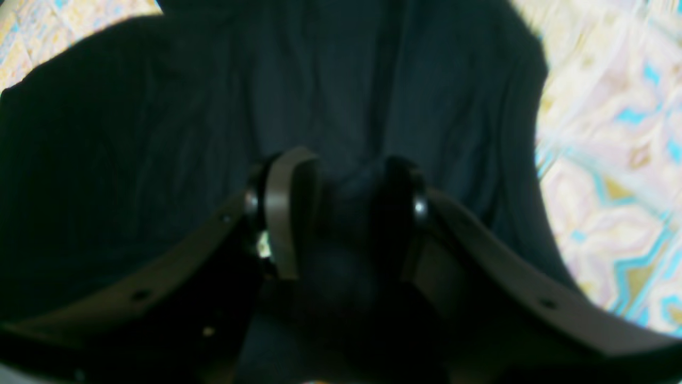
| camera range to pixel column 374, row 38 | 10 inches |
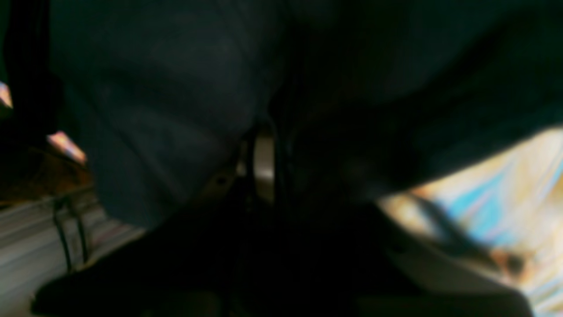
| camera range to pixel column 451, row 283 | 2 inches |
